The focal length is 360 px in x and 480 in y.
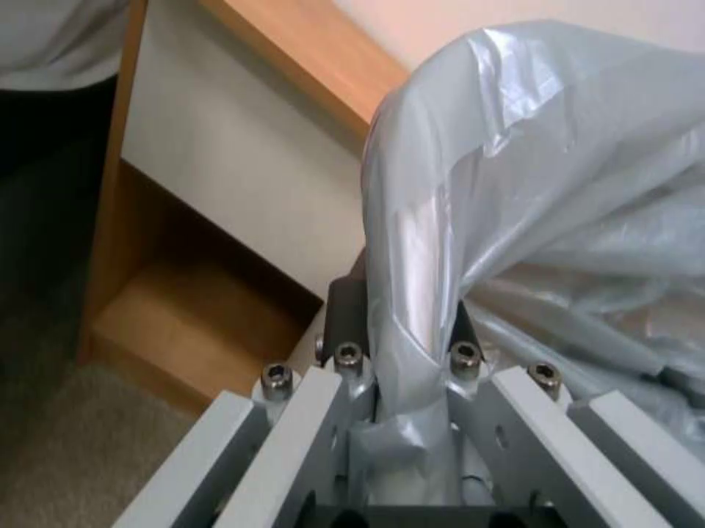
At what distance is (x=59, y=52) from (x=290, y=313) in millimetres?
442

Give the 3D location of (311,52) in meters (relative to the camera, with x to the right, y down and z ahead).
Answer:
(-0.038, -0.143, 0.325)

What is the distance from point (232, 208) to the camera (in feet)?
1.215

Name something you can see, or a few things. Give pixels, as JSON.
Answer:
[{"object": "film", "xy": [529, 182]}]

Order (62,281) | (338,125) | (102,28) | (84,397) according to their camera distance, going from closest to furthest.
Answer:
(338,125), (102,28), (84,397), (62,281)

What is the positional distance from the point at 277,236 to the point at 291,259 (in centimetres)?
2.4

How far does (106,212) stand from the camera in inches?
15.27

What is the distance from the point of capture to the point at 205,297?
59.7cm

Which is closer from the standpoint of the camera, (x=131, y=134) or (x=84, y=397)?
(x=131, y=134)

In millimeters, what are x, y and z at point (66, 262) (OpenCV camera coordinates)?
(-450, 0, 558)

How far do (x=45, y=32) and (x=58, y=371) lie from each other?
0.337 m

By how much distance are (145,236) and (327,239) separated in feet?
1.023

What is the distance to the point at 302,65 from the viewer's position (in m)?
0.289

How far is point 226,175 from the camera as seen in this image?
0.355 metres

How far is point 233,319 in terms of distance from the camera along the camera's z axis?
1.978 ft

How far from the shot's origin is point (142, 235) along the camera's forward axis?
51.0 centimetres

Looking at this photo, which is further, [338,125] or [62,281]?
[62,281]

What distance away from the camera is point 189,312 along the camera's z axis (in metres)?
0.564
